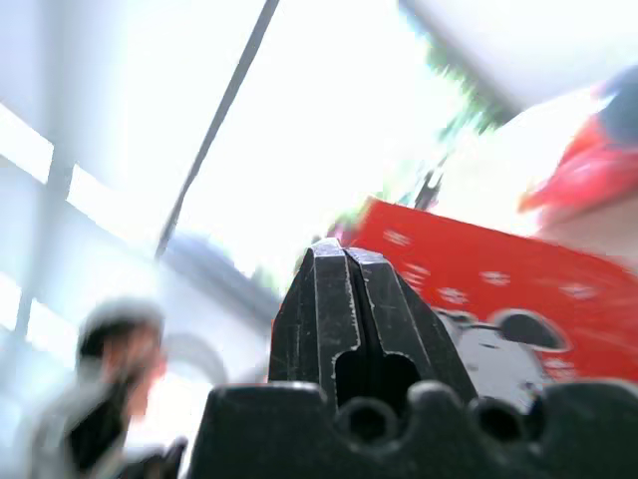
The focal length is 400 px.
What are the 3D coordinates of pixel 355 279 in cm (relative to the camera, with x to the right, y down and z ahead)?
(0.8, 0.8, 8.0)

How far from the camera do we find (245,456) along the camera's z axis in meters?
0.049

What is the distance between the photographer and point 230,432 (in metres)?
0.051

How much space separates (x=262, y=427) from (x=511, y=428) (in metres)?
0.036

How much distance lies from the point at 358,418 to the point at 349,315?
1.6 cm

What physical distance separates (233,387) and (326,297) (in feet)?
0.074

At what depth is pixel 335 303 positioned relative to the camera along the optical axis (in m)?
0.070

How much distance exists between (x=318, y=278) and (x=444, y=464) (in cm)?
3.7

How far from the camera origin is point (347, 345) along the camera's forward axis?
2.46 inches

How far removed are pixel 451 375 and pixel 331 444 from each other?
24mm

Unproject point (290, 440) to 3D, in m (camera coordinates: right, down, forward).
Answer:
(-0.003, 0.026, 0.051)

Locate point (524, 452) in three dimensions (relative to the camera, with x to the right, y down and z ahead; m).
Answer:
(0.027, 0.027, 0.050)

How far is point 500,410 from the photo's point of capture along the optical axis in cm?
5.9

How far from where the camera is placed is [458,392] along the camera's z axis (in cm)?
6.4

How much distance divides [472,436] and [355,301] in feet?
0.092

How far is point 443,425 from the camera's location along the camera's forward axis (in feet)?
0.178

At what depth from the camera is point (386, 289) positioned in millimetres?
74

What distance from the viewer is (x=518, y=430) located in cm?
5.5
